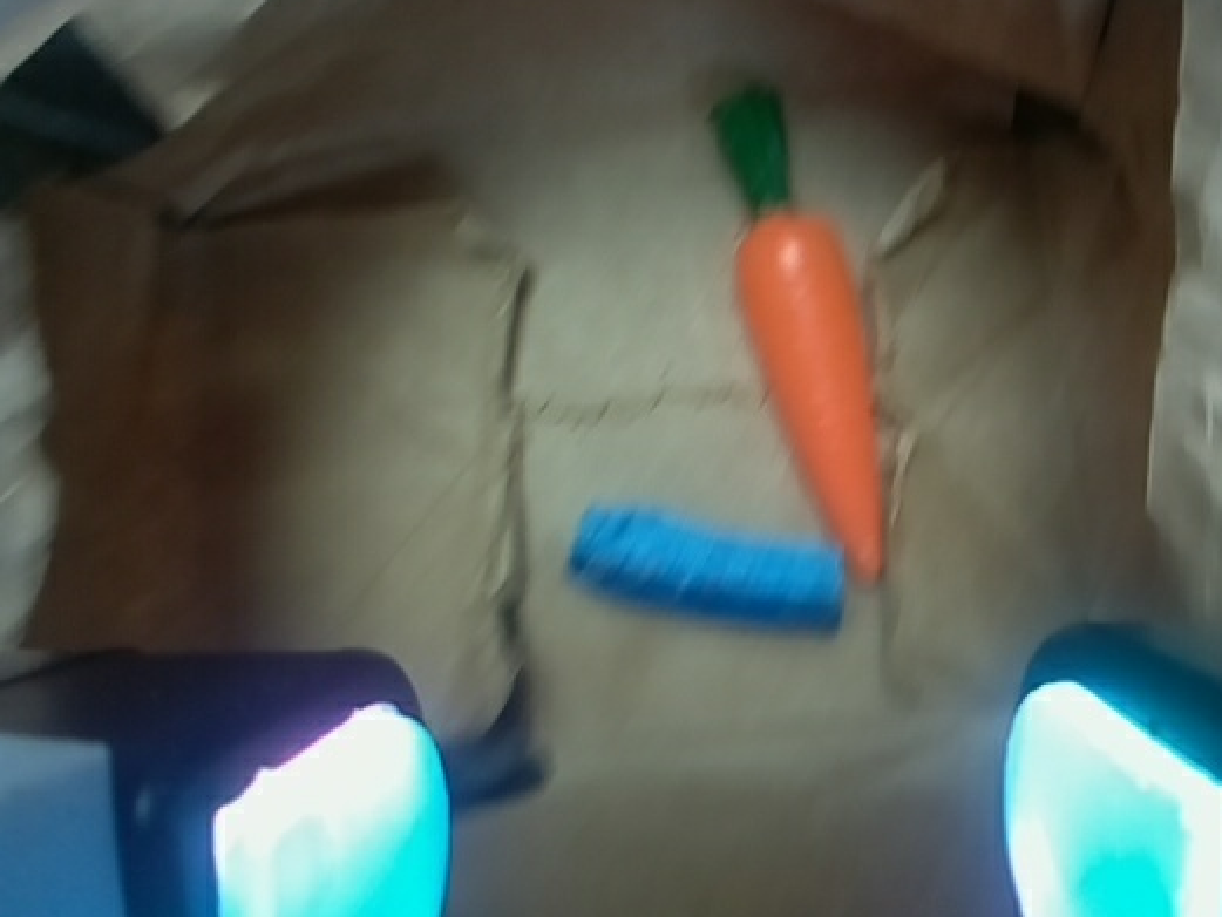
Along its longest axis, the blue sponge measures 66 mm.
